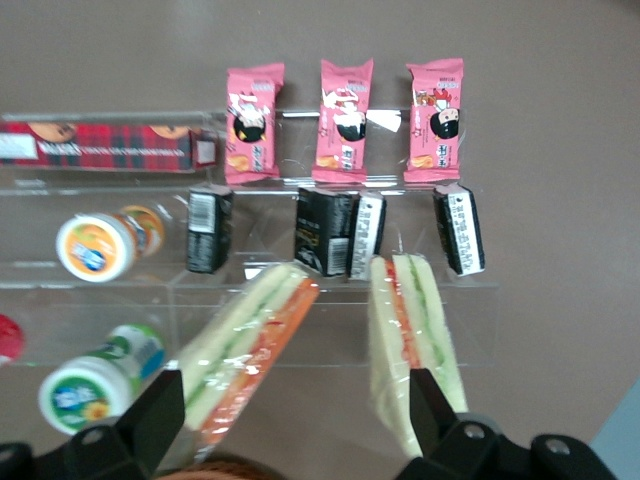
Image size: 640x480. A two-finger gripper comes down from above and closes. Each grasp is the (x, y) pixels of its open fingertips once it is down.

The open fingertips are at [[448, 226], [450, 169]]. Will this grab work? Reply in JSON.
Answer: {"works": false, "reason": "finger_hits_object"}

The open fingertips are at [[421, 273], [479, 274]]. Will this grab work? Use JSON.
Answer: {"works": false, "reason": "blocked"}

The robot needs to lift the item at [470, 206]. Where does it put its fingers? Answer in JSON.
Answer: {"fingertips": [[421, 219], [484, 223]]}

